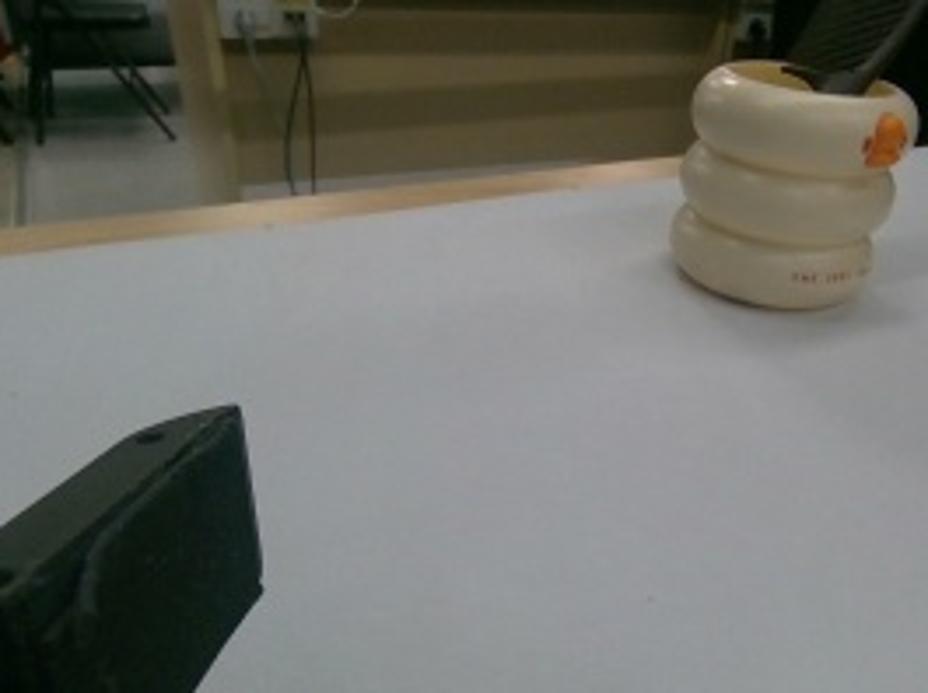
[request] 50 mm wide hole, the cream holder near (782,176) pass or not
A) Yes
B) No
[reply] B)
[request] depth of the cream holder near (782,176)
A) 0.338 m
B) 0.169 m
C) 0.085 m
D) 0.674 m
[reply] A)
